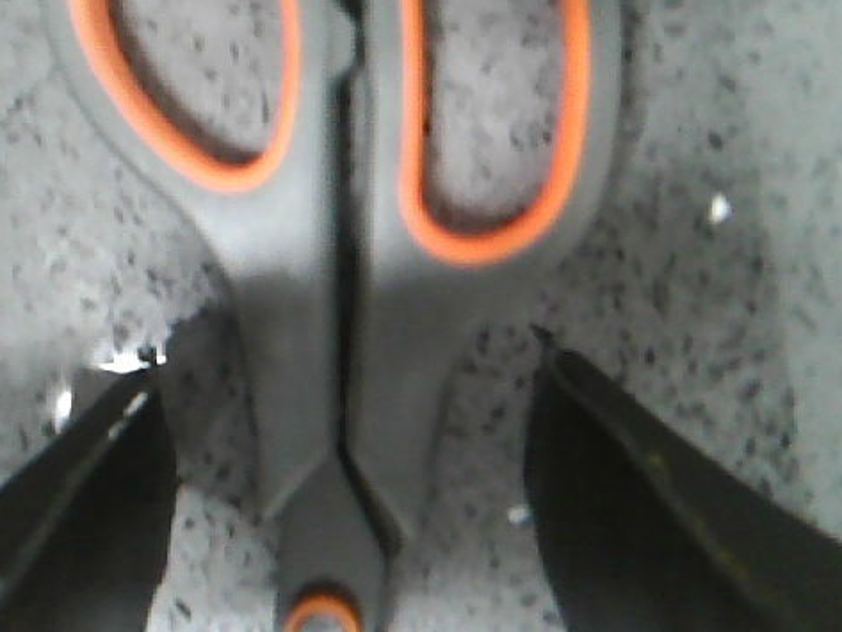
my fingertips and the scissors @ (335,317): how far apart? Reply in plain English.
The Euclidean distance from the gripper fingertips to the scissors @ (335,317) is 1.5 cm.
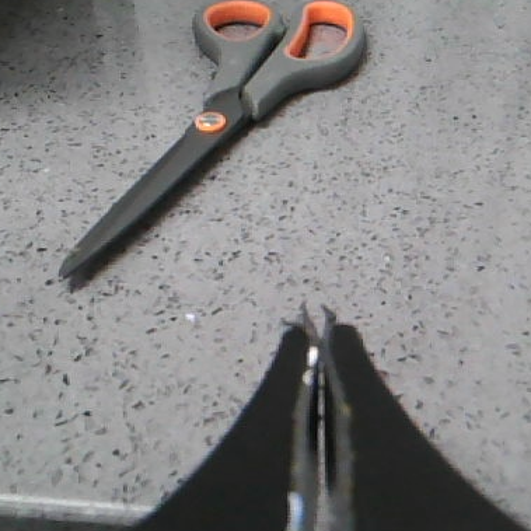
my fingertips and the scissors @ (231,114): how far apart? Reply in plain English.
The Euclidean distance from the gripper fingertips to the scissors @ (231,114) is 14.7 cm.
